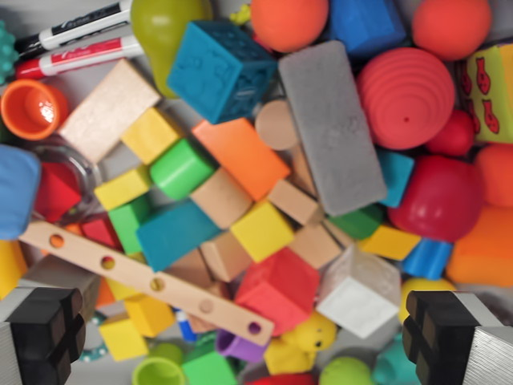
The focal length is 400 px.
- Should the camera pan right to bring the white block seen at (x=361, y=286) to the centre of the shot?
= yes
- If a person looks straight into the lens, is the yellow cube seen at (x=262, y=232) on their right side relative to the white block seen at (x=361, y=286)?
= yes
